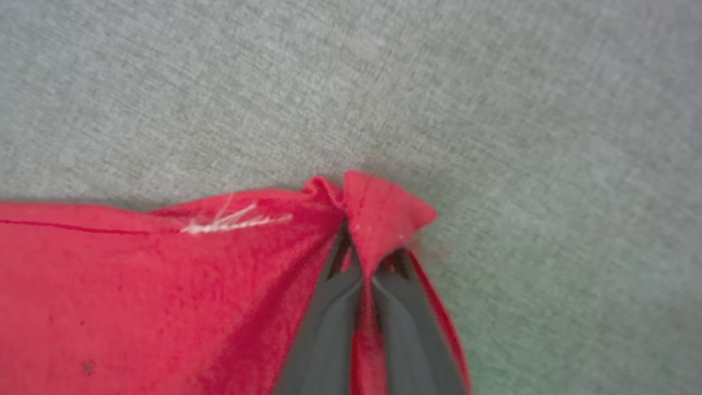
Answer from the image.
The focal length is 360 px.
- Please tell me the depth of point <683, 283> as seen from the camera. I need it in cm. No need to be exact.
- 10 cm.
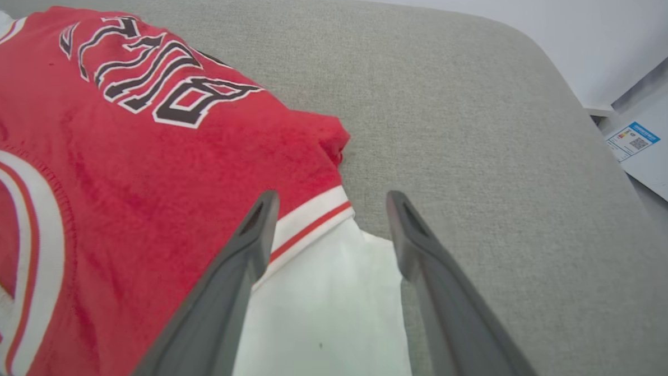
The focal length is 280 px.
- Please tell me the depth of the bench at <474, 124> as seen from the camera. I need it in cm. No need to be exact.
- 24 cm.
